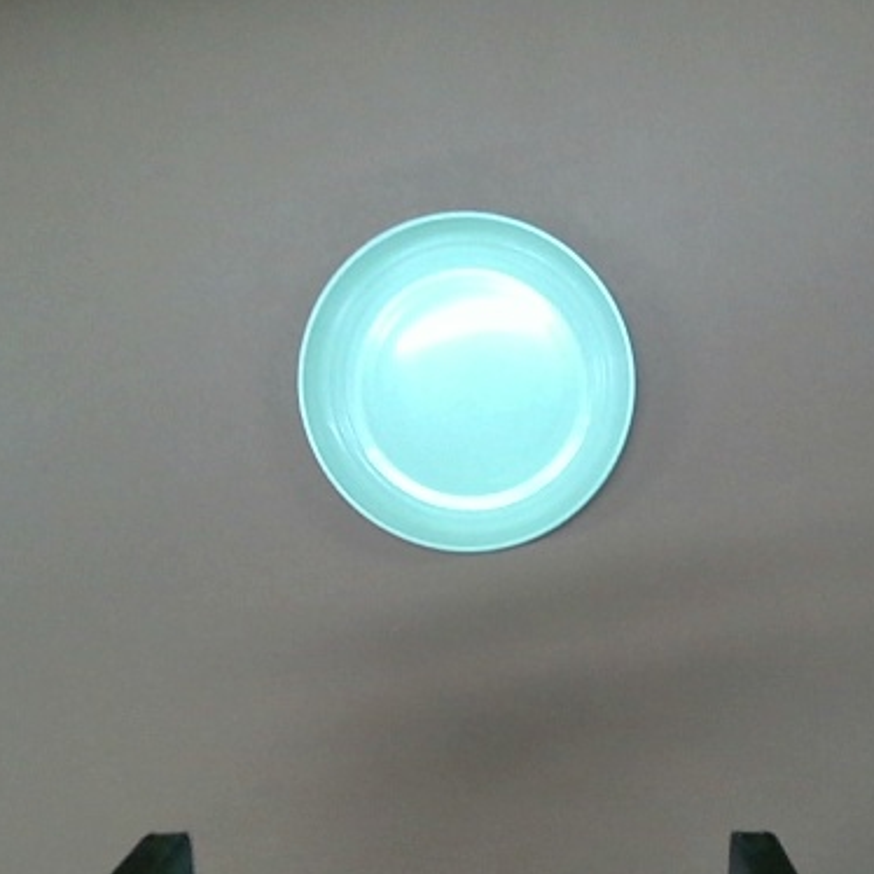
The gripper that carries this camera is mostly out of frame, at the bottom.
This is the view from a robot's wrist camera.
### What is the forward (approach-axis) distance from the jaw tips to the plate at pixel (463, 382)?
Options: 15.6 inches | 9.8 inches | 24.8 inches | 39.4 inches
15.6 inches

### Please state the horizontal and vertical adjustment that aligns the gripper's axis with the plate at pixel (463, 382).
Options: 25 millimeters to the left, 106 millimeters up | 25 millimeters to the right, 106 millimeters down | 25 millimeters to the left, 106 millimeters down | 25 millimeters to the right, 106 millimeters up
25 millimeters to the left, 106 millimeters up

